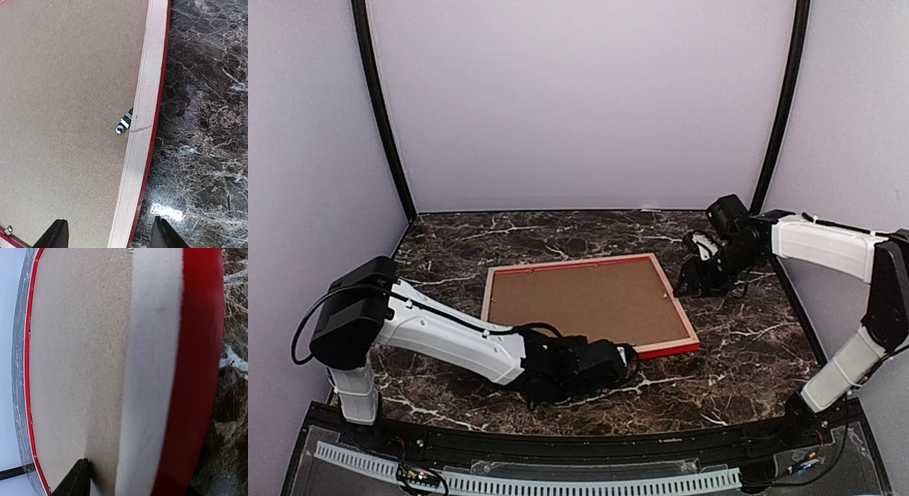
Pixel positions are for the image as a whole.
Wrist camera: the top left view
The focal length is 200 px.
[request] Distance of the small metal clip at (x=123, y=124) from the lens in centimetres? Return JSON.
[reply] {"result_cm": 17.3}
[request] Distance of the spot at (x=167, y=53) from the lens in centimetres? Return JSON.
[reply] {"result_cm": 16.8}
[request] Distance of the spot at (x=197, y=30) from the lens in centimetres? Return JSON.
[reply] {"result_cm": 15.7}
